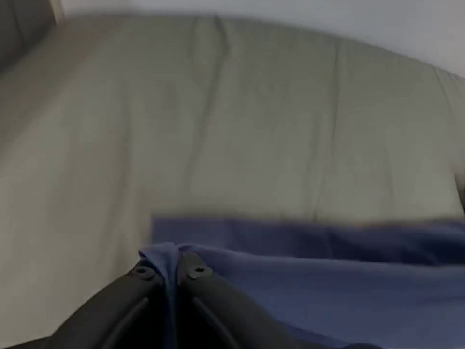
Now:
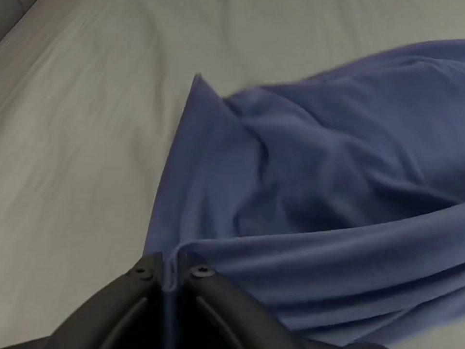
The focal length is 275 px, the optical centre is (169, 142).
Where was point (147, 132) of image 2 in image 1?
[87, 262]
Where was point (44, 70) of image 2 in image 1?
[19, 145]
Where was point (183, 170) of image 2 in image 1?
hidden
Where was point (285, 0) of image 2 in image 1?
[256, 148]
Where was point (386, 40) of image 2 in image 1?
[336, 219]
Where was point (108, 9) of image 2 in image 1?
[93, 95]
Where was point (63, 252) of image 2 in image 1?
[2, 335]
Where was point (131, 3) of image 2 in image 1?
[116, 97]
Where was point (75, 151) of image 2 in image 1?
[26, 252]
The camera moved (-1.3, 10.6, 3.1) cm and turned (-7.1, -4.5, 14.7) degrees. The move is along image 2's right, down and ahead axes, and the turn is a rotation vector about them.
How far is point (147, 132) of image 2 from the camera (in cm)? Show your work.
Match in image 1: (87, 262)
Lens distortion: too large to triangulate
Estimated depth: about 22.7 cm
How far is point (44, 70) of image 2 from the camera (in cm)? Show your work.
Match in image 1: (19, 145)
Lens distortion: too large to triangulate
Estimated depth: about 33.4 cm
